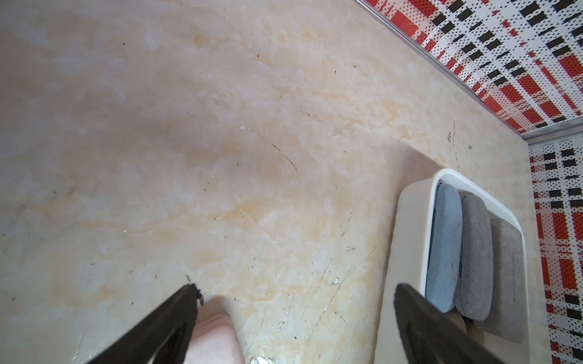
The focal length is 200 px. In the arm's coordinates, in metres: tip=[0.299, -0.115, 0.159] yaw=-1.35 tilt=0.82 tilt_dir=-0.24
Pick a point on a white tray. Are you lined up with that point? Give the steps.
White tray: pixel (411, 233)
Going straight down, the gripper lands at: (236, 261)
Gap right in the image ≈ 0.224 m
Gap up in the image ≈ 0.028 m
Image right, in the arm's axes = (cos(yaw), sin(yaw)) = (cos(-1.35), sin(-1.35)) = (0.219, -0.976)
Image up, in the arm's axes = (-sin(yaw), cos(yaw)) = (0.976, 0.219)
Move = gap right × image right + gap up × image up = 0.224 × (0.219, -0.976) + 0.028 × (0.976, 0.219) = (0.076, -0.212) m
Goal = tip + move = (0.299, -0.115) + (0.076, -0.212) = (0.375, -0.327) m
Length of the move = √(0.076² + (-0.212)²) = 0.225 m
Lined up (within 0.02 m)? 0.225 ≥ 0.02, so no
